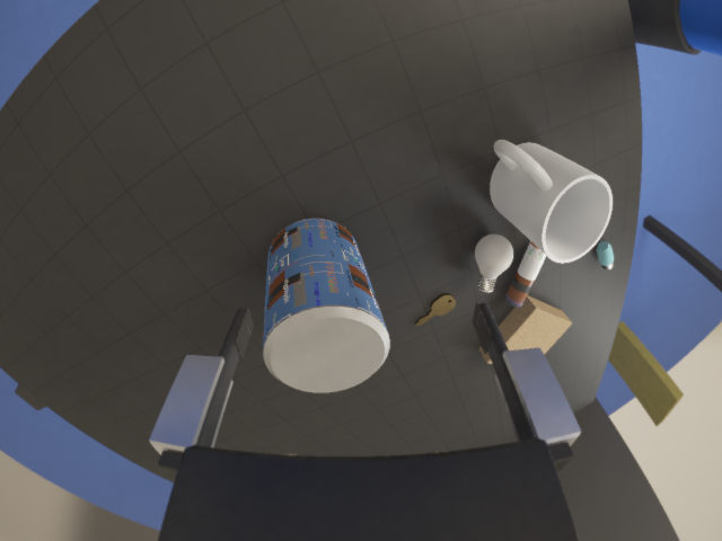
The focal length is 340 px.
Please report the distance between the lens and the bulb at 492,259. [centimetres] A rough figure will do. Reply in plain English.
From the lens, the bulb at 492,259 is about 27 cm away.
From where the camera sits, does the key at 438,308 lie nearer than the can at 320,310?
no
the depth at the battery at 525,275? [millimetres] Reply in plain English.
The range from the camera to the battery at 525,275 is 315 mm.
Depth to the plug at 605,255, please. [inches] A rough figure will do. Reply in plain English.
The distance between the lens and the plug at 605,255 is 13 in.
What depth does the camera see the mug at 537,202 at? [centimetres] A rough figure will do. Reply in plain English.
The distance from the camera to the mug at 537,202 is 21 cm.
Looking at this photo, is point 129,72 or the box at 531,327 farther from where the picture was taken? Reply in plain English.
Of point 129,72 and the box at 531,327, the camera is farther from the box at 531,327.
